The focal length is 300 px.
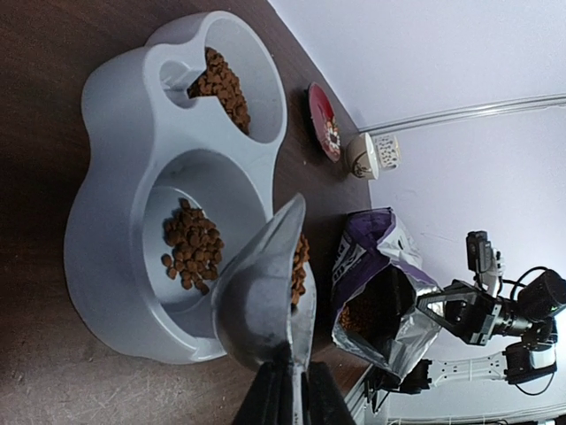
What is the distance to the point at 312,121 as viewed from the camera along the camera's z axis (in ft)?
1.558

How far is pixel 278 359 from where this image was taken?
8.9 cm

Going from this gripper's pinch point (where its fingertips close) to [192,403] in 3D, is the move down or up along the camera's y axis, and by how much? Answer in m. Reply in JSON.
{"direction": "down", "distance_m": 0.087}

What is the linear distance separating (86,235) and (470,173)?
101.8 cm

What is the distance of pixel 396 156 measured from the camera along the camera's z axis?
78.4 centimetres

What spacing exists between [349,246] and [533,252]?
0.716 metres

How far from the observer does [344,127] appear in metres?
0.777

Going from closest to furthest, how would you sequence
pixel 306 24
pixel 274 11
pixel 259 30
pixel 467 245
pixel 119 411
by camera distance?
pixel 119 411, pixel 467 245, pixel 259 30, pixel 274 11, pixel 306 24

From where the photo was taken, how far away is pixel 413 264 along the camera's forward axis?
38.2 centimetres

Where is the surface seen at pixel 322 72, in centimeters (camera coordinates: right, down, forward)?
(8.1, -38.3, 69.9)

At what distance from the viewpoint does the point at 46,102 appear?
0.404ft

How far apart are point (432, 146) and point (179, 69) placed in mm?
956

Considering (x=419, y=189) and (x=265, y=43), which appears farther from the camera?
(x=419, y=189)

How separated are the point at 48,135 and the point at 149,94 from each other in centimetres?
6.6

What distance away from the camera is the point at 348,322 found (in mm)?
441

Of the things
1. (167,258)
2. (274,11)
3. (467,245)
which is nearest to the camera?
(167,258)

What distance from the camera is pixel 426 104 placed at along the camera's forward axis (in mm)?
865

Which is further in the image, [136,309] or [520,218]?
[520,218]

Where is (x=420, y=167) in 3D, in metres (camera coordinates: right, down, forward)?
(0.439, -0.181, 0.934)

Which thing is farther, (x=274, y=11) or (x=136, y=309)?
(x=274, y=11)

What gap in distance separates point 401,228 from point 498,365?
1.480 ft

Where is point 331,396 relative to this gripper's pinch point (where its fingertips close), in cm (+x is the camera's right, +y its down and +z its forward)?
(1.0, -0.7, -2.4)

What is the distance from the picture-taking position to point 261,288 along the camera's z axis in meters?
0.097

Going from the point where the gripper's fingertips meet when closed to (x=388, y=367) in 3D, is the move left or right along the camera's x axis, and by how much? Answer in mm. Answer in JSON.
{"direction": "right", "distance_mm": 138}

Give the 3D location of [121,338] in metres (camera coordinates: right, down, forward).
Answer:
(-0.092, 0.064, 0.136)

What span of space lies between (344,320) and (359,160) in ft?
1.239

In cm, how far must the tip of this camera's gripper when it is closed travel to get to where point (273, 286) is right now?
3.3
